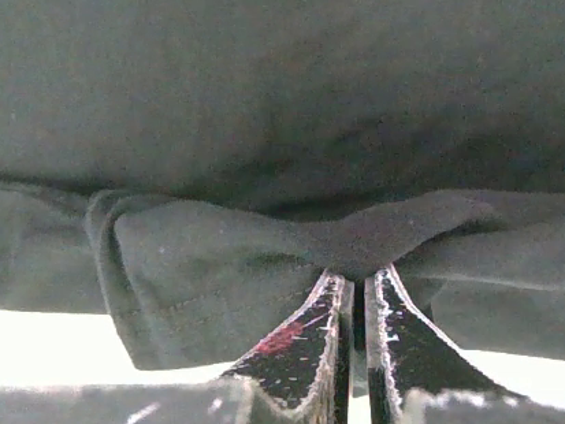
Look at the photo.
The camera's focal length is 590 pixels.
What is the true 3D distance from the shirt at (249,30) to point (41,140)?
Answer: 0.12 m.
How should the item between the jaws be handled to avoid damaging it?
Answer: Grip firmly, without tugging sharply
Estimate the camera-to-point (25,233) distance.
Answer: 0.31 m.
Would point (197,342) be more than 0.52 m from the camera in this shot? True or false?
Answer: False.
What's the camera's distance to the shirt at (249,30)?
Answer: 0.27 m.
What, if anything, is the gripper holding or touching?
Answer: Dark grey fabric
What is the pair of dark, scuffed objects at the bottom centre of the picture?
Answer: They are the fingers of the gripper.
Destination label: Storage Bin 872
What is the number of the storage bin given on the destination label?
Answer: The storage bin number is 872.
